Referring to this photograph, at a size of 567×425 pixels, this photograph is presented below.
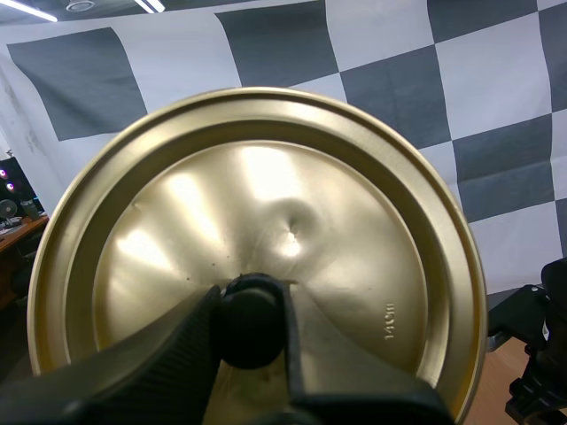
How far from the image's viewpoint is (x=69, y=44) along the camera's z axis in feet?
1.70

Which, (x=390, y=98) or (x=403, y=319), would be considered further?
(x=390, y=98)

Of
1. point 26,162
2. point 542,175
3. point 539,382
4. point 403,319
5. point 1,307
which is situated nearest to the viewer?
point 403,319

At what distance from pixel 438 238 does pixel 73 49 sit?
60.5 centimetres

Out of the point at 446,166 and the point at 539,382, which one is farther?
the point at 446,166

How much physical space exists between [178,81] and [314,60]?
221mm

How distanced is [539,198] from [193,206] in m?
0.66

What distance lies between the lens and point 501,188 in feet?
1.97

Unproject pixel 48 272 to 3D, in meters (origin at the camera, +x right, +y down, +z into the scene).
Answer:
(-0.101, 0.025, 0.142)

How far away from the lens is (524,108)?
556 millimetres

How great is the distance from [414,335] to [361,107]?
486 mm

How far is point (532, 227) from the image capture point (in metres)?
0.62

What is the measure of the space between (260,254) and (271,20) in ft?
1.62

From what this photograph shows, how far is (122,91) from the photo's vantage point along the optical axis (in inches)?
21.33

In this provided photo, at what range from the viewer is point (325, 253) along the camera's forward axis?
0.14 meters

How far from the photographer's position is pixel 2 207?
3148mm

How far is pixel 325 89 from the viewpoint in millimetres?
561

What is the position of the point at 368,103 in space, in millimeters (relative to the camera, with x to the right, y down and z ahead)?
(130, -179, 567)

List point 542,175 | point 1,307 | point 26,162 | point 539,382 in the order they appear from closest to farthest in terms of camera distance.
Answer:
point 539,382, point 26,162, point 542,175, point 1,307

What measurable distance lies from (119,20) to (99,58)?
65mm

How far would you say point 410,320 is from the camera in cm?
14.4

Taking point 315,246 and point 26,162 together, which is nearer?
point 315,246

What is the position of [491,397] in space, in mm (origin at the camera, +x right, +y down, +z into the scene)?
(327, 303, 554)
